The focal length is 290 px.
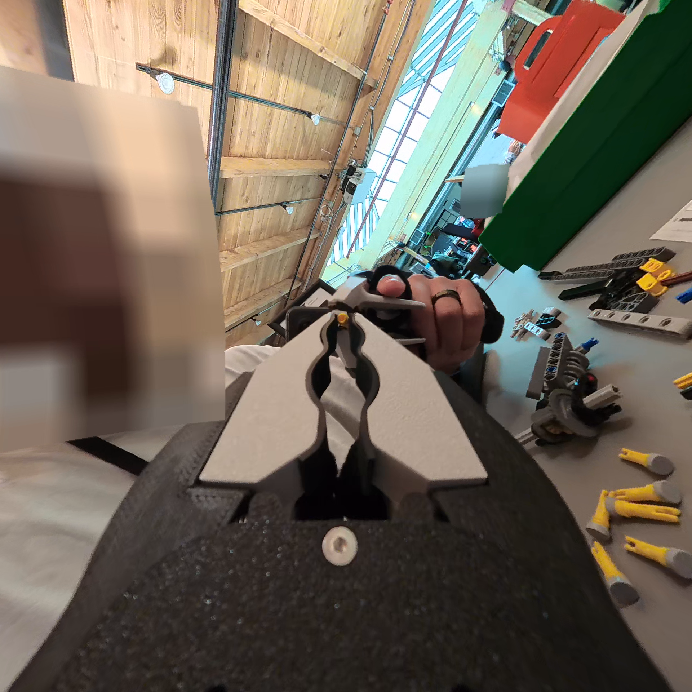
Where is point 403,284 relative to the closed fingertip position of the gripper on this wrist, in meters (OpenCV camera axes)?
(0.041, -0.029, 0.053)

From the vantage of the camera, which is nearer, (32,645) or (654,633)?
(654,633)

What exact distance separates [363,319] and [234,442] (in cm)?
7.3

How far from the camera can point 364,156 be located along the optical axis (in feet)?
15.81

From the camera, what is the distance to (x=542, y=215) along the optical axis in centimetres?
39.2

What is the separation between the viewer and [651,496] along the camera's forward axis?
0.373 feet

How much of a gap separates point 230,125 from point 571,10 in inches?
124.77

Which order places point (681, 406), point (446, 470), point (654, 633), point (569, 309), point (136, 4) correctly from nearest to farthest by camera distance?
point (446, 470) → point (654, 633) → point (681, 406) → point (569, 309) → point (136, 4)

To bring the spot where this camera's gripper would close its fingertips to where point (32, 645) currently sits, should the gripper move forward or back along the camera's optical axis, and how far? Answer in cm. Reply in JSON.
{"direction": "forward", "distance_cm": 3.9}

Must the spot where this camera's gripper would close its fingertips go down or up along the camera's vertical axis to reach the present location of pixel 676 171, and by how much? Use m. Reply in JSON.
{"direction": "up", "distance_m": 0.144}

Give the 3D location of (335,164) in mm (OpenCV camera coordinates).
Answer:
(-184, -3031, 4859)

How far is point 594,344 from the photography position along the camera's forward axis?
7.80 inches

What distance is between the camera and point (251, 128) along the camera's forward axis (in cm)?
330.3

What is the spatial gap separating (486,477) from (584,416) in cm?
13.9

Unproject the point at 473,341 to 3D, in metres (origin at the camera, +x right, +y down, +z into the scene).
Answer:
(0.104, -0.003, 0.236)

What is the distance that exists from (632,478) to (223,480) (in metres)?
0.17

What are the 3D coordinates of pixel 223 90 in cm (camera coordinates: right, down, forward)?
(-99.7, -207.7, 235.8)

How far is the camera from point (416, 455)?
6.9cm

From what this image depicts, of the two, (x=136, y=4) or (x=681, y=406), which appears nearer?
(x=681, y=406)

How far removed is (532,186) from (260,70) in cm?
384.9

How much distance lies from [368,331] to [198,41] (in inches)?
139.79

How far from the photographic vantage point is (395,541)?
50mm

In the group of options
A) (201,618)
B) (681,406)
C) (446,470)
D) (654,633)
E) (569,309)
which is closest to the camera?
(201,618)

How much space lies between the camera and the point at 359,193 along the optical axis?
16.088ft

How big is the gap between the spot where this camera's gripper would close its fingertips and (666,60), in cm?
44.9

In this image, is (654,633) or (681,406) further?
(681,406)

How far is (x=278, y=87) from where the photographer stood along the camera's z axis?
10.723 ft
